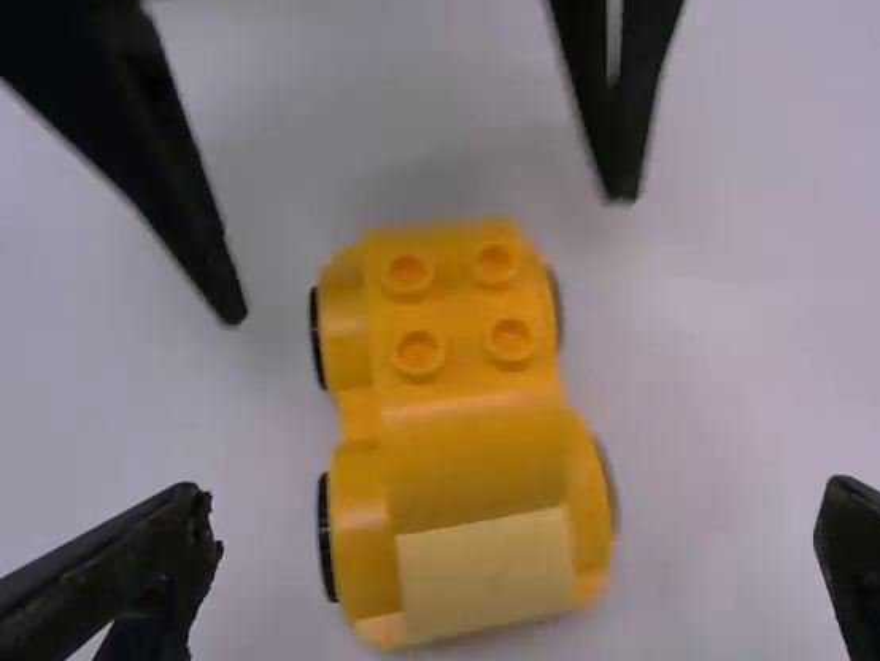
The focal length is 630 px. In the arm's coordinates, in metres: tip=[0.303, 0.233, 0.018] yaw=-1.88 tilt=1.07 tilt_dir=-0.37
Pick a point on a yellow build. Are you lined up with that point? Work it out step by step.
Yellow build: pixel (467, 502)
Going straight down, the gripper lands at: (501, 547)
Gap right in the picture ≈ -0.007 m
Gap up in the picture ≈ 0.006 m
Picture right, in the arm's axes = (cos(yaw), sin(yaw)) = (cos(-1.88), sin(-1.88)) = (-0.304, -0.953)
Picture up, in the arm's axes = (-sin(yaw), cos(yaw)) = (0.953, -0.304)
Move = gap right * picture right + gap up * picture up = -0.007 * (-0.304, -0.953) + 0.006 * (0.953, -0.304) = (0.008, 0.005) m
Goal = tip + move = (0.303, 0.233) + (0.008, 0.005) = (0.311, 0.238) m
Distance to move = sqrt(0.008^2 + 0.005^2) = 0.009 m
Lined up (within 0.02 m)? 0.009 < 0.02, so yes
